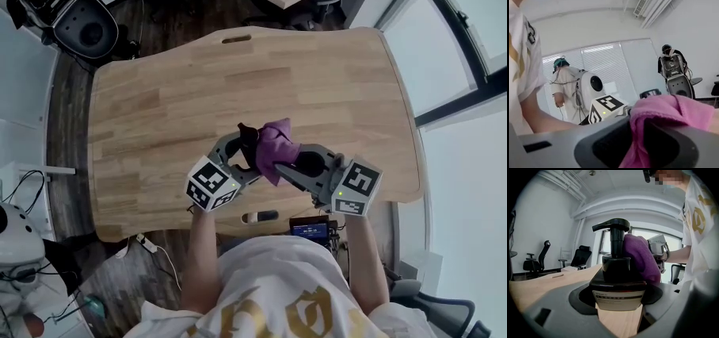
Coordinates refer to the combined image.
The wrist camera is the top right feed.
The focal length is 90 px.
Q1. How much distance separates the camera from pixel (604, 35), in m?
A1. 2.507

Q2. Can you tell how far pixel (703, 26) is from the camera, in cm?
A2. 114.3

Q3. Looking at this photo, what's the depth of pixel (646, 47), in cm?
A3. 261.7

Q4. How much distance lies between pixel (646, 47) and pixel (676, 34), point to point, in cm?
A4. 98.9

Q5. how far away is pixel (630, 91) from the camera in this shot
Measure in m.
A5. 2.478

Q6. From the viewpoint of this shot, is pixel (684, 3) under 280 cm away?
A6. Yes.

